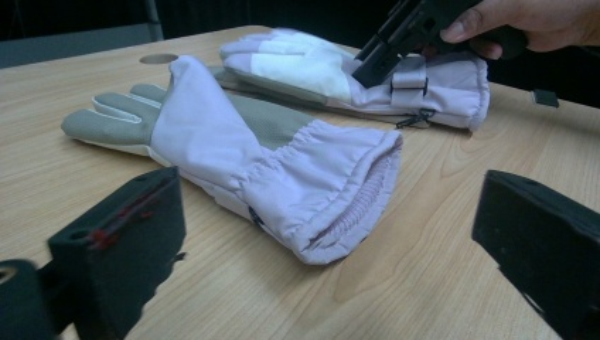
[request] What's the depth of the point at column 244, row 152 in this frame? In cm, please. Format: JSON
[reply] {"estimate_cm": 17.1}
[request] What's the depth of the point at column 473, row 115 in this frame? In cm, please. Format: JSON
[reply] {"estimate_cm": 25.4}
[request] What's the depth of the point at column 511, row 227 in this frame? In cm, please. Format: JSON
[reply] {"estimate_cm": 7.6}
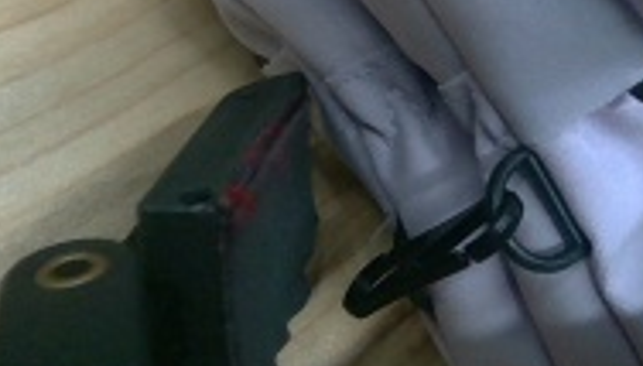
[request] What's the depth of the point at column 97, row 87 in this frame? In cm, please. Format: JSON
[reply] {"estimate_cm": 10.8}
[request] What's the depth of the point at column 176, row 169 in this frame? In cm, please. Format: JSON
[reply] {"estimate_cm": 7.4}
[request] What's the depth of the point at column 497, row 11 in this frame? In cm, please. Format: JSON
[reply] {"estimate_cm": 8.2}
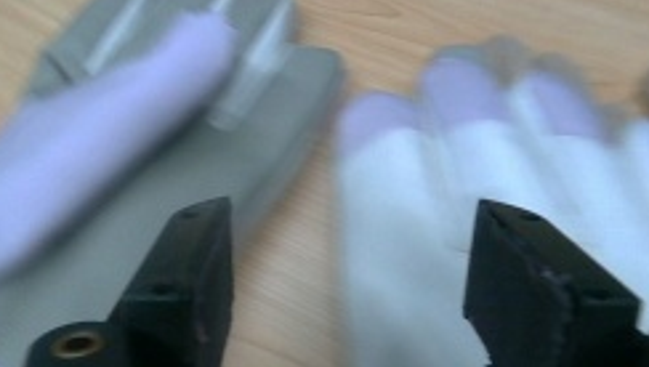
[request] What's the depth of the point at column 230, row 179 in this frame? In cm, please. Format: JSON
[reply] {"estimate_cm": 18.7}
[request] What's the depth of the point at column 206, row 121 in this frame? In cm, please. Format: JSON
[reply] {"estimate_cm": 19.7}
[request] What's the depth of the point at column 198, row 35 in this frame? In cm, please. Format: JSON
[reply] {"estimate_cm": 18.0}
